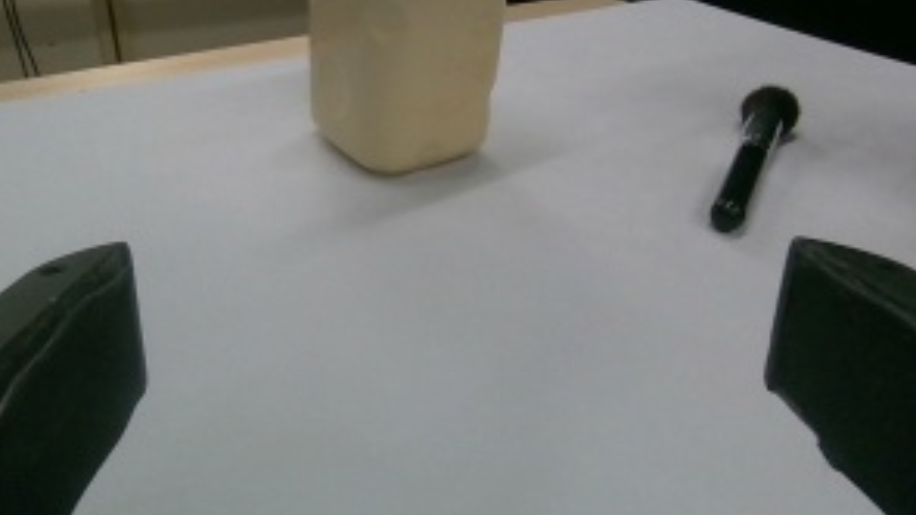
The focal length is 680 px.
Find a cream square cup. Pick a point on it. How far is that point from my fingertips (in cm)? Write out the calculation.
Where the fingertips would meet: at (446, 268), depth: about 11.4 cm
Cream square cup: at (408, 10), depth: about 29.9 cm
Ahead = object depth - fingertip depth = 29.9 - 11.4 = 18.5 cm
Right of the fingertips: about -0.1 cm
Down from the fingertips: about -10.2 cm
Total distance = sqrt(ahead^2 + right^2 + down^2) = sqrt(18.5^2 + (-0.1)^2 + (-10.2)^2) = 21.1 cm
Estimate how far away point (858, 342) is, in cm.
7.6
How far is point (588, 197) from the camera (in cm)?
34.8
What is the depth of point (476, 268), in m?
0.29
